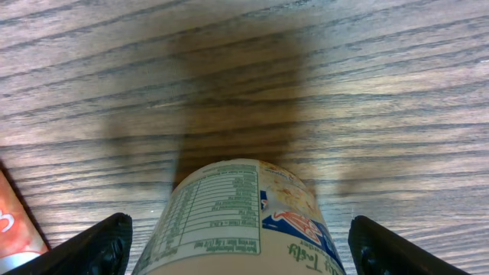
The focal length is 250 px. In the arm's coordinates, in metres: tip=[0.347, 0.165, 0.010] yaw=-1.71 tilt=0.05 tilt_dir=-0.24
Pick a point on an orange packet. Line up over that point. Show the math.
Orange packet: at (23, 247)
Spot straight below the gripper: (242, 201)
Offset right in the picture: about -0.097 m
Offset up in the picture: about -0.020 m
Picture right, in the arm's axes = (cos(yaw), sin(yaw)) = (cos(-1.71), sin(-1.71)) = (-0.139, -0.990)
Picture up, in the arm's axes = (-sin(yaw), cos(yaw)) = (0.990, -0.139)
Move = offset right * picture right + offset up * picture up = -0.097 * (-0.139, -0.990) + (-0.020) * (0.990, -0.139) = (-0.006, 0.099) m
Goal = tip + move = (0.347, 0.165) + (-0.006, 0.099) = (0.341, 0.264) m
Distance to move = sqrt((-0.006)^2 + 0.099^2) = 0.099 m
Lined up to begin with (within 0.02 m)? 0.099 >= 0.02, so no
